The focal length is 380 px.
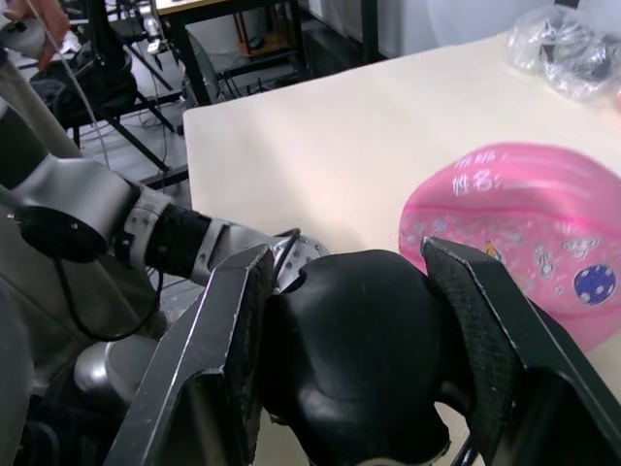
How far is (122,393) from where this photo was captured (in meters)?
0.425

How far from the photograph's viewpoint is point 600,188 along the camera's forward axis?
0.240 metres

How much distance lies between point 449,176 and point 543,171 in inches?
2.39

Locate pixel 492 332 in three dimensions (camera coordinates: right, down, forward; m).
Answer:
(0.031, 0.017, 0.064)

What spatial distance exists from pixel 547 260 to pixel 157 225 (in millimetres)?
284

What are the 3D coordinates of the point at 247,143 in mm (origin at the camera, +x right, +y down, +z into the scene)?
(-109, -150, 664)

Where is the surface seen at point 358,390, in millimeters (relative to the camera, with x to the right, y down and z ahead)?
(9, 28, 66)

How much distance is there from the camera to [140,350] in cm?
46.0

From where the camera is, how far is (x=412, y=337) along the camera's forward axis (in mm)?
72

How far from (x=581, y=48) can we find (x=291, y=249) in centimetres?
62.5

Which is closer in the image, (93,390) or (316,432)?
(316,432)

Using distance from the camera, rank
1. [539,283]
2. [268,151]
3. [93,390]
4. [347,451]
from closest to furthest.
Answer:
[347,451], [539,283], [93,390], [268,151]

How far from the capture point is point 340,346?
71 millimetres

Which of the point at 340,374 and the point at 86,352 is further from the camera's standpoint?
the point at 86,352

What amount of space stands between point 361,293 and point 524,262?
0.725ft

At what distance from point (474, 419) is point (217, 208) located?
1.662ft

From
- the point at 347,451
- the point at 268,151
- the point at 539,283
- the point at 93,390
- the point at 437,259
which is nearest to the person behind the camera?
the point at 347,451

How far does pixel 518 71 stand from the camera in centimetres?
70.9

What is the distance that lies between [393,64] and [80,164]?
705 mm

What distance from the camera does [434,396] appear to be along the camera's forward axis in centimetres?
6.8

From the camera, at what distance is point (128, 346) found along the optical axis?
18.02 inches

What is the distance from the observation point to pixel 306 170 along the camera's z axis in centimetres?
58.0

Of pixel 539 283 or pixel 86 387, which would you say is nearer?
pixel 539 283
